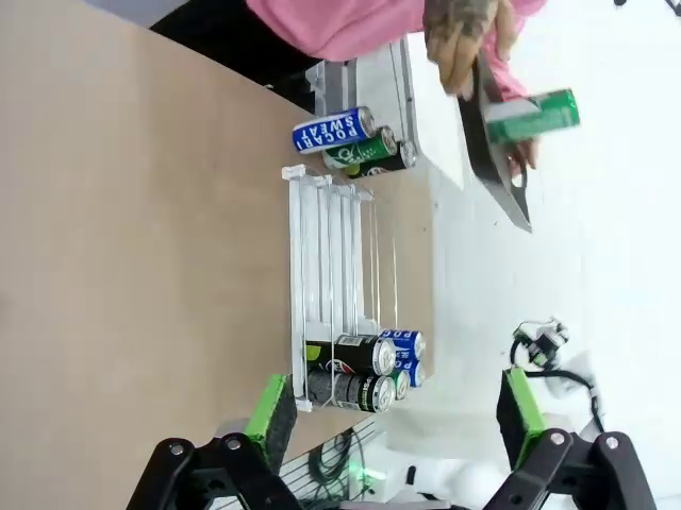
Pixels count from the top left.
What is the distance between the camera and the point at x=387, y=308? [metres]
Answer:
That's 0.887 m.
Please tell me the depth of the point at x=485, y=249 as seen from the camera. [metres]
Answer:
The depth is 1.968 m.
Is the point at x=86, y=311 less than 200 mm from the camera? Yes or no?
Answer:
No
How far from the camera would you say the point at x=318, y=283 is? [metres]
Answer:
Approximately 0.652 m.
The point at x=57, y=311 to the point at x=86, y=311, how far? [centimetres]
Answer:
About 3.3 cm.
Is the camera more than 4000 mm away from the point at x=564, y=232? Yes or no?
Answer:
No
